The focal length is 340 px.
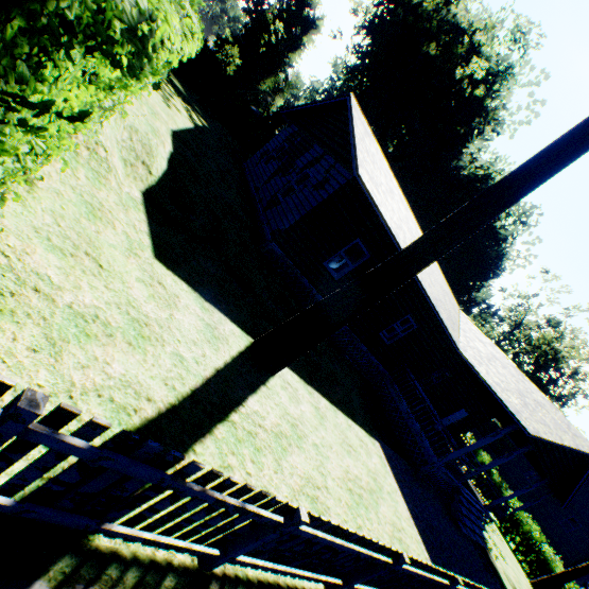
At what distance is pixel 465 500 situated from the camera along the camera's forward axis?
52.5 ft

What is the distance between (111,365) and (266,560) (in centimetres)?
286

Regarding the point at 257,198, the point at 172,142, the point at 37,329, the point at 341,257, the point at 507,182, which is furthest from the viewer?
the point at 341,257

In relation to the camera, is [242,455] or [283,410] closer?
[242,455]

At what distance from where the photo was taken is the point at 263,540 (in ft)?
10.2

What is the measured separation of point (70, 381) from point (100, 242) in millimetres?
2644

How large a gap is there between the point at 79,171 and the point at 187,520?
593cm

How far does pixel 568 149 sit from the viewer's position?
6.53 m

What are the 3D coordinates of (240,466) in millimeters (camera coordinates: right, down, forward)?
(-795, 2510, 4797)

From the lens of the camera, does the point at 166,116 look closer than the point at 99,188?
No

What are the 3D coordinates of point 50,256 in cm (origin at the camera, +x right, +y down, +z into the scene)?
(-307, -47, 415)

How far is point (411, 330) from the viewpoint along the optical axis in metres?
16.2

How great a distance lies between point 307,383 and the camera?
945 centimetres

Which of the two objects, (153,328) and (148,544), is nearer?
(148,544)

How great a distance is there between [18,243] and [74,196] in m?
1.84

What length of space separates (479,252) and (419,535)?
4327cm

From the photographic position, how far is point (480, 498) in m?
20.0

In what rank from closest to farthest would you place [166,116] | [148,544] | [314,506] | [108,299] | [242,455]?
[148,544], [108,299], [242,455], [314,506], [166,116]

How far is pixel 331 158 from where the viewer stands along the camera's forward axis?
13246 millimetres

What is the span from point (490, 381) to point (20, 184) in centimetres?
1639

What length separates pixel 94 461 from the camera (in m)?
2.00

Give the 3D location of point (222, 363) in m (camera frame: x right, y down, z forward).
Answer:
(-1.34, 1.28, 6.15)

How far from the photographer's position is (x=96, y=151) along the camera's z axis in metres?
6.57
